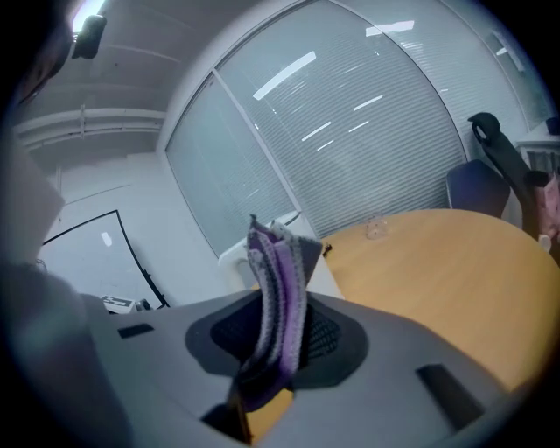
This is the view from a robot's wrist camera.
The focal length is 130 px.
In the actual world, the surface at (192, 190) is how far from the surface at (214, 234)?
approximately 50.8 cm
Estimate depth: the surface at (214, 234).
approximately 122.2 cm
how far between the surface at (259, 171) and the surface at (384, 213)
approximately 79.9 cm
I'm trying to figure out if the surface at (205, 169) or the surface at (259, 171) is closer to the camera. Which?
the surface at (259, 171)
